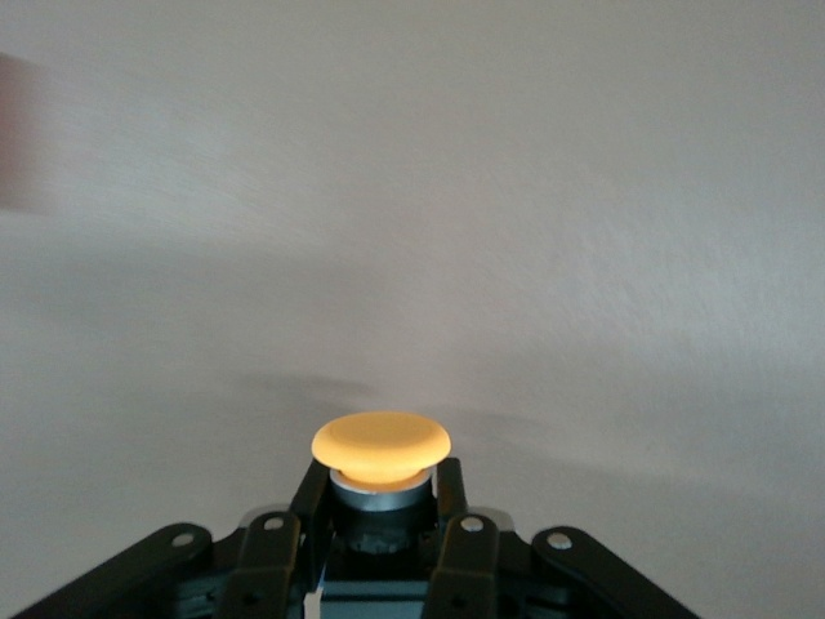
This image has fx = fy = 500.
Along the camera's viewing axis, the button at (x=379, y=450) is 13.3cm out.
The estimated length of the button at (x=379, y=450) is 3.8cm.
